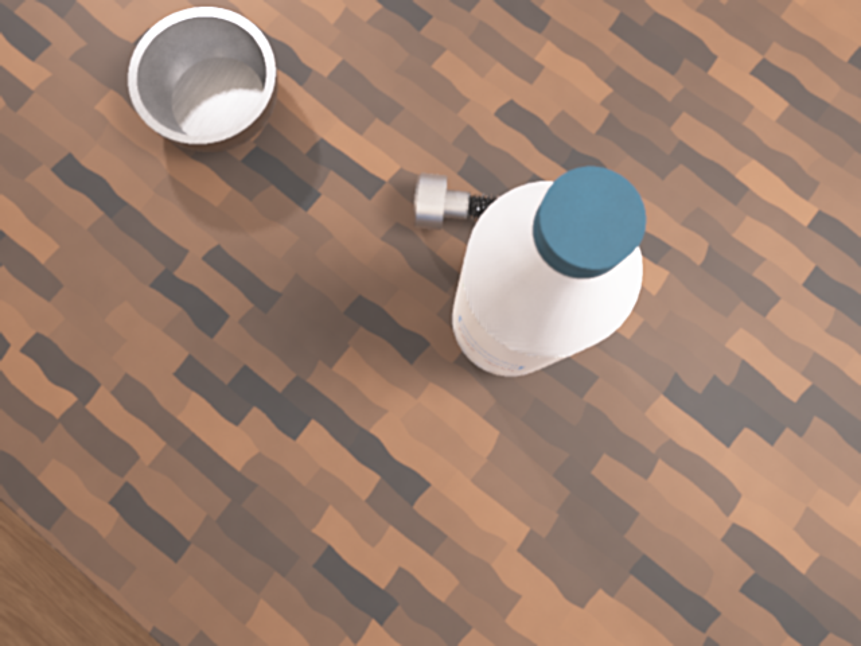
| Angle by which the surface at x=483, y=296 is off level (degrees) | 62° |
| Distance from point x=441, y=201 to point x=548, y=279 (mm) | 148 millimetres |
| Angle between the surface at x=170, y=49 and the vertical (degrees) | 16° |
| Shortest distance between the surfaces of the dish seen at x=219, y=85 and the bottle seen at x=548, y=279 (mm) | 144 millimetres |
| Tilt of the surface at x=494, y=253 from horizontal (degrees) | 62° |
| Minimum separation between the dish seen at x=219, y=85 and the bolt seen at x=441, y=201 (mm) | 92 millimetres |
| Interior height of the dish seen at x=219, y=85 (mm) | 27 millimetres |
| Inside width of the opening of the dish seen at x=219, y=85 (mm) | 72 millimetres |
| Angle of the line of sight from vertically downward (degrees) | 9° |
